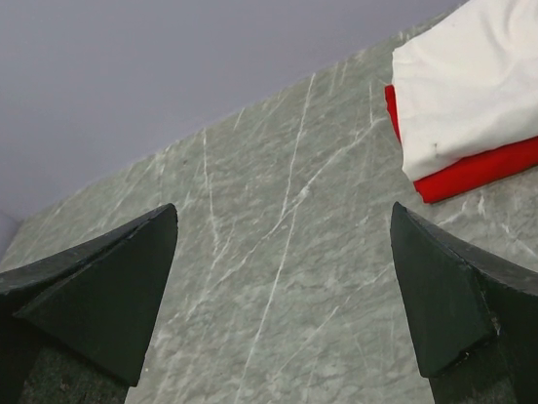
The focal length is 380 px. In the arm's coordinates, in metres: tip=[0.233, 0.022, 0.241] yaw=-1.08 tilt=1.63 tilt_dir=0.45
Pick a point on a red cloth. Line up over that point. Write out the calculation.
Red cloth: at (473, 172)
Spot straight below the gripper: (436, 378)
Error right in the image ≈ 0.083 m
Error up in the image ≈ 0.172 m
Image right, in the arm's axes = (cos(yaw), sin(yaw)) = (cos(-1.08), sin(-1.08)) = (0.471, -0.882)
Image up, in the arm's axes = (-sin(yaw), cos(yaw)) = (0.882, 0.471)
Move = error right * image right + error up * image up = 0.083 * (0.471, -0.882) + 0.172 * (0.882, 0.471) = (0.191, 0.008) m
New position = tip + move = (0.233, 0.022) + (0.191, 0.008) = (0.424, 0.030) m
Distance to move = sqrt(0.191^2 + 0.008^2) = 0.191 m
Already lined up (within 0.02 m)? 0.191 >= 0.02, so no
